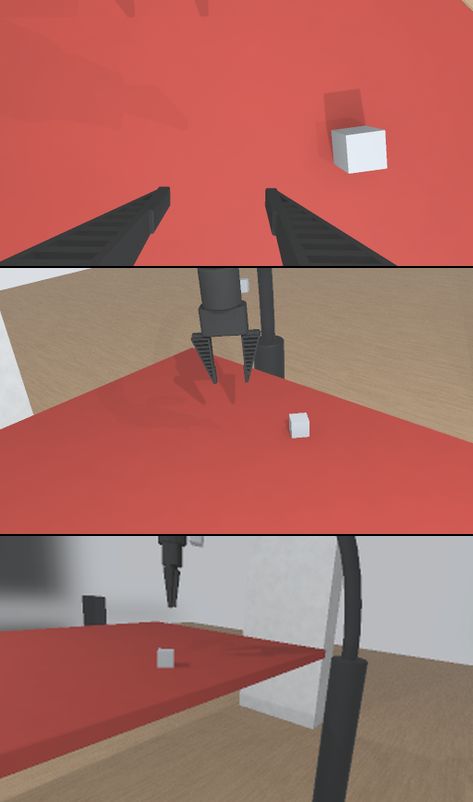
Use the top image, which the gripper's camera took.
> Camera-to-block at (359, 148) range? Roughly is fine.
~0.25 m
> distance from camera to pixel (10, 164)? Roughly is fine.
~0.27 m
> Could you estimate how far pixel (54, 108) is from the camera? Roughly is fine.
~0.27 m
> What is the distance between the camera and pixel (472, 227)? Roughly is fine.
~0.30 m
